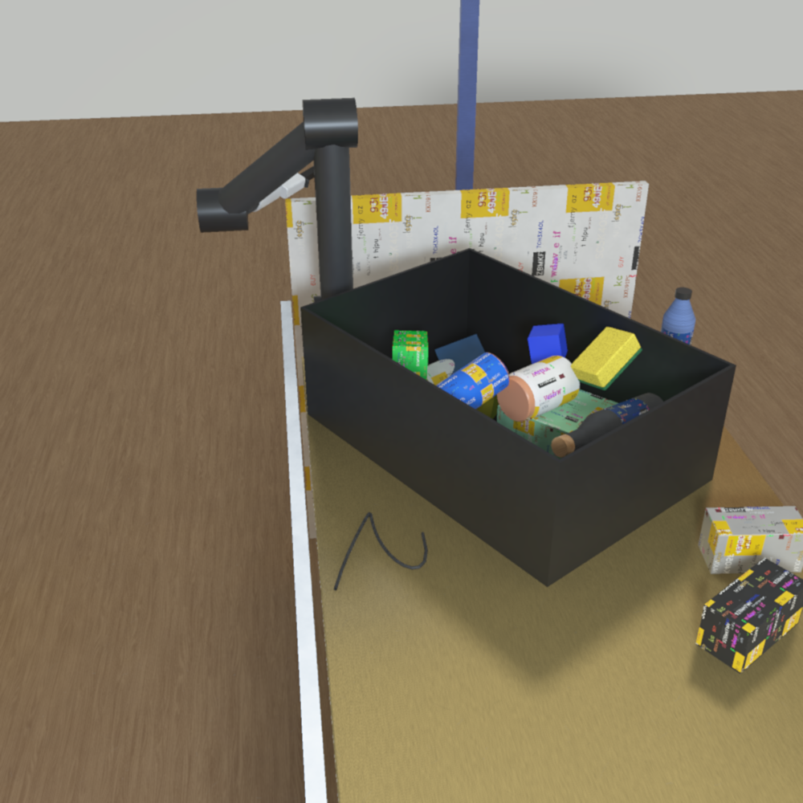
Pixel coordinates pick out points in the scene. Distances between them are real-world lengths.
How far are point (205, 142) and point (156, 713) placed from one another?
12.858ft

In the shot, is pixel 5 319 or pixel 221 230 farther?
pixel 5 319

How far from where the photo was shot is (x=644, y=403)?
150.2 centimetres

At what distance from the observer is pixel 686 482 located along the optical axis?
153.3 centimetres

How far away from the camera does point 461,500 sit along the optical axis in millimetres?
1474

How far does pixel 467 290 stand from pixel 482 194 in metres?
0.23

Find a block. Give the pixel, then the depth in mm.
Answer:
(547, 342), 1621 mm

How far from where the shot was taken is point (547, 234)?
2.07m

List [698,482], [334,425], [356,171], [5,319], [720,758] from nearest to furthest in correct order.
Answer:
[720,758], [698,482], [334,425], [5,319], [356,171]

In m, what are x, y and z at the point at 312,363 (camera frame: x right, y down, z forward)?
(-0.156, -0.067, 1.689)

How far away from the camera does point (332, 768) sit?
1.85m

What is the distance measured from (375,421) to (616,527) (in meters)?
0.42

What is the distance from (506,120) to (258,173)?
13.665ft

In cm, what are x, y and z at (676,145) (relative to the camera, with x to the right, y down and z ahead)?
(148.1, -137.7, 516.1)

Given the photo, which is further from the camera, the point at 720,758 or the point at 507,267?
the point at 507,267

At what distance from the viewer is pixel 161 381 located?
121.73 inches

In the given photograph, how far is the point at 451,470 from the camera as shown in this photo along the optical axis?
57.73 inches

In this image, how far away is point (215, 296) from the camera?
3.62m

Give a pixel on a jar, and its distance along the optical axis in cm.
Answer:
[539,389], 153.5 cm
